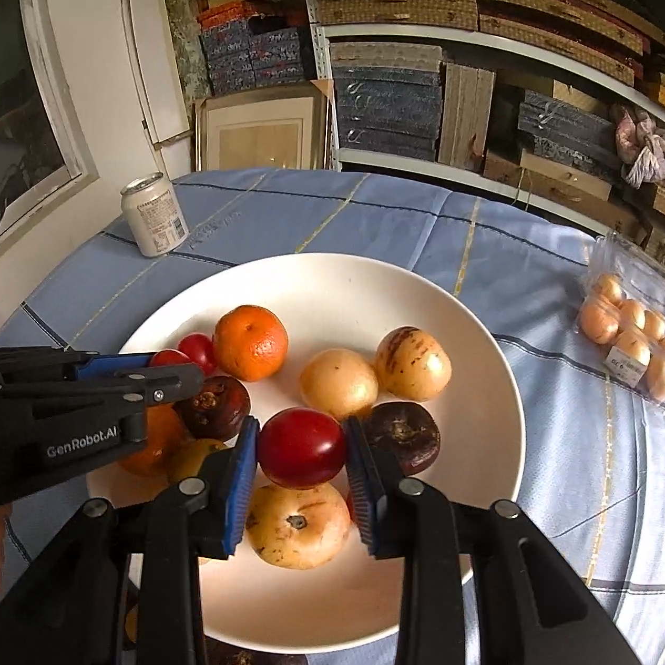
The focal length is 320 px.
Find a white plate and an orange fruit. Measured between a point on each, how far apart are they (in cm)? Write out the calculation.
White plate: pixel (329, 300), depth ~ 24.3 cm
Orange fruit: pixel (250, 338), depth ~ 18.4 cm
Offset in the image plane ~ 5.9 cm
Depth offset = 24.3 - 18.4 = 5.9 cm
Distance = sqrt(offset in the image plane**2 + depth offset**2) = sqrt(5.9**2 + 5.9**2) = 8.3 cm
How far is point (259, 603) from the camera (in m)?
0.117
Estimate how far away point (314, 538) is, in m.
0.115
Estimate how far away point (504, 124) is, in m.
0.738
